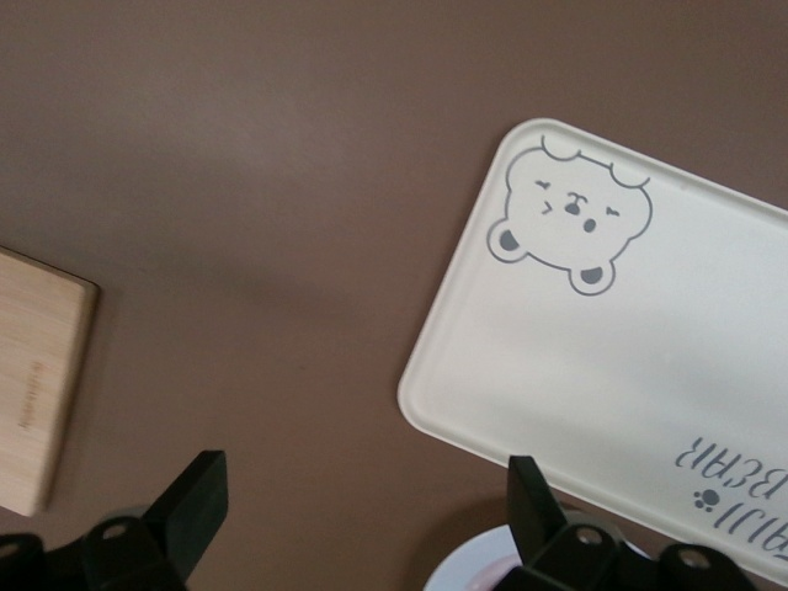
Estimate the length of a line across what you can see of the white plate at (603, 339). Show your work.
Real size ≈ 26.9 cm
Edges: (586, 499), (718, 186)
Size in pixels = √((718 − 586)² + (499 − 186)²) = 340 px
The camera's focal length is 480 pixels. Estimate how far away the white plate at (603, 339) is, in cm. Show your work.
Depth = focal length × real size ÷ size in pixels = 480 × 26.9 ÷ 340 = 38.0 cm
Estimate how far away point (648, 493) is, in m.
0.391
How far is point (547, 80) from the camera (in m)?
0.361
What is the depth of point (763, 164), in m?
0.351
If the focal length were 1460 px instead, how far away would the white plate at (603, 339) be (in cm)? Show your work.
Depth = focal length × real size ÷ size in pixels = 1460 × 26.9 ÷ 340 = 115.5 cm
